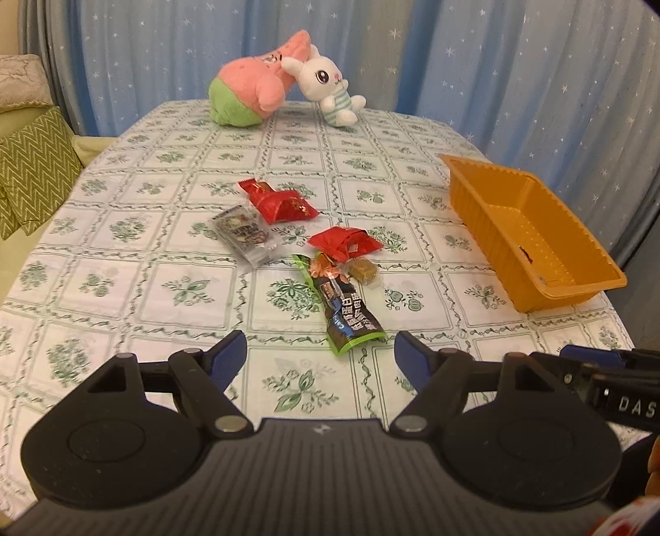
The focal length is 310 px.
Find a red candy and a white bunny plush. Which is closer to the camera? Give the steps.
Red candy: at (285, 205), depth ≈ 32.6 cm
White bunny plush: at (319, 78), depth ≈ 50.4 cm
Compare the depths: 32.6 < 50.4
Closer to the camera: red candy
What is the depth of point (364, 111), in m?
0.707
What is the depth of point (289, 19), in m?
0.655
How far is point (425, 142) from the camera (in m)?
0.600
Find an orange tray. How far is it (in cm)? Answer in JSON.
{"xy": [546, 259], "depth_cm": 36.6}
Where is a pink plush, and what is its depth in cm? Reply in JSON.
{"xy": [258, 81], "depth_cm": 46.4}
